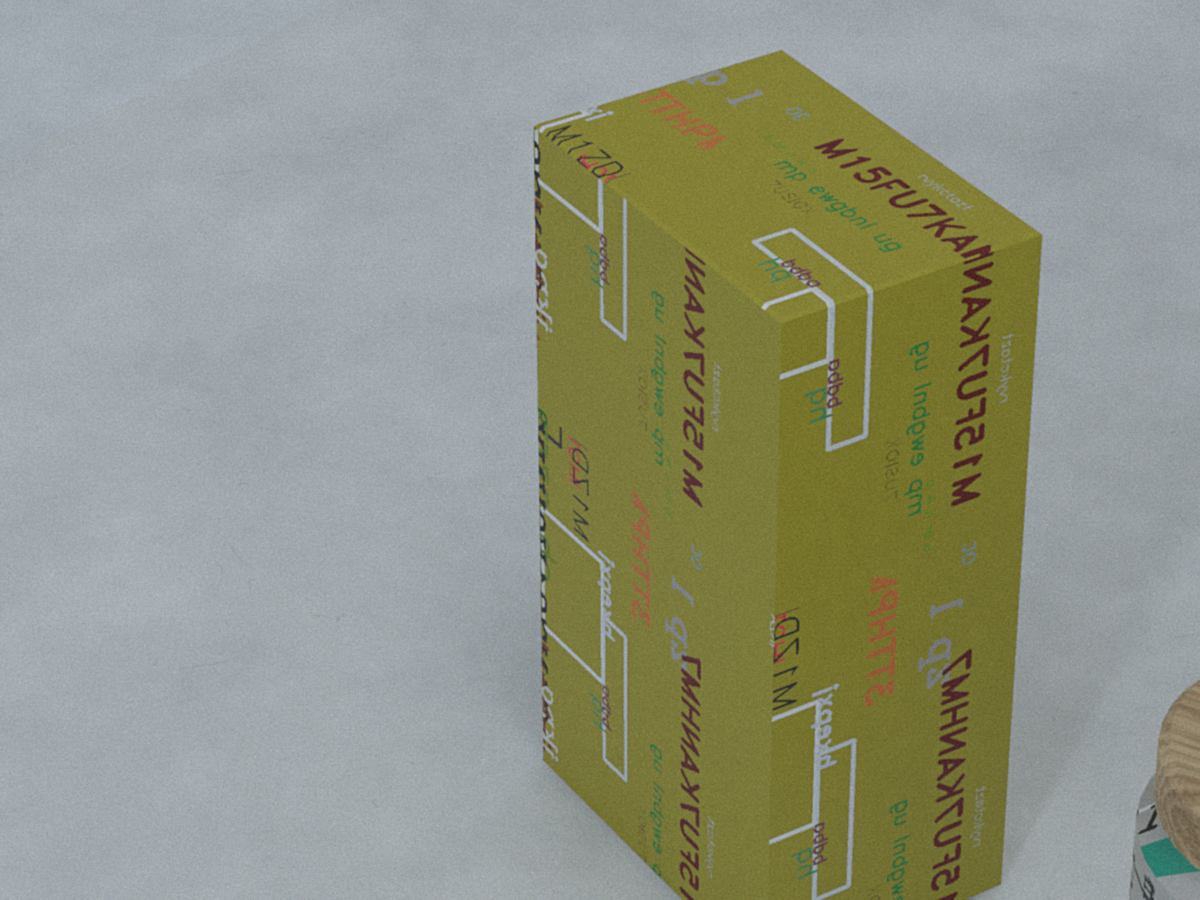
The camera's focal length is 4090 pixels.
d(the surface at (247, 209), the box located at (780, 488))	38cm.
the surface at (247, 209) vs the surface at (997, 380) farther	The surface at (247, 209).
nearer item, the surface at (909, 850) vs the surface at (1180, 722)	The surface at (1180, 722).
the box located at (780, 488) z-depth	80cm.
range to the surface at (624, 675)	88cm.
